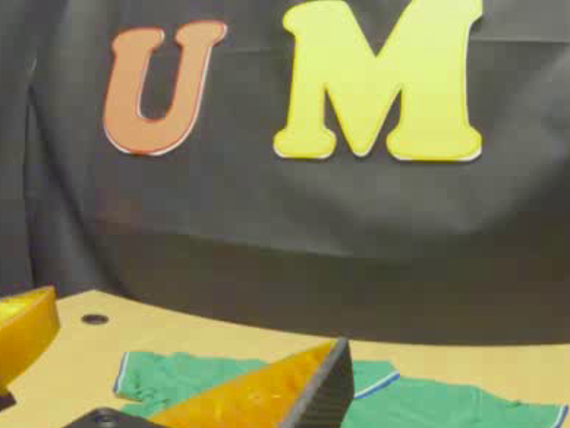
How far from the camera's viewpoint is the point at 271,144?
812 mm

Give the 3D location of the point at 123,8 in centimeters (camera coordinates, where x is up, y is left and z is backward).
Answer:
(51.1, 43.6, -99.4)

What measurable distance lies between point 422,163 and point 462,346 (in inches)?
14.27

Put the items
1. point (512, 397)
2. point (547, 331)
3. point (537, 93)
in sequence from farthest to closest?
point (547, 331) > point (537, 93) > point (512, 397)

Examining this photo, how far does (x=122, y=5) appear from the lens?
997mm

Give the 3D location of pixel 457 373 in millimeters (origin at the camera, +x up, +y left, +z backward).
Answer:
(-280, -235, -640)

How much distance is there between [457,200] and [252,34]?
515 mm

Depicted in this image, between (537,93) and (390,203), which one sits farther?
(390,203)

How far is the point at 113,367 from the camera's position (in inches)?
26.67

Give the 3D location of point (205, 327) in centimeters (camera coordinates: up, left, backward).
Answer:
(-24.2, 16.5, -87.3)

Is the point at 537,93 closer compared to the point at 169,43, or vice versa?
the point at 537,93

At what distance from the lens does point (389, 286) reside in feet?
2.461

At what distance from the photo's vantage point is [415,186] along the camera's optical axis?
0.700m

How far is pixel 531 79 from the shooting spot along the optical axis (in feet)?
1.977

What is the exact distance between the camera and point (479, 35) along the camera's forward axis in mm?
641

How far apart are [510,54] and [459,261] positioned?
0.380 meters

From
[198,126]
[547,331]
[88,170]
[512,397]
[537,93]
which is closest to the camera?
[512,397]

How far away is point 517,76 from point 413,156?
0.216m

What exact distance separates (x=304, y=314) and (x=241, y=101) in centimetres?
44.0

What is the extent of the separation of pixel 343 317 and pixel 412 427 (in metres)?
0.317

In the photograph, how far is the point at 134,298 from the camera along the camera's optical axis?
39.49 inches

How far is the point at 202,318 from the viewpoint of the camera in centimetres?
92.0

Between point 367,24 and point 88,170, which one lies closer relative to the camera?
point 367,24
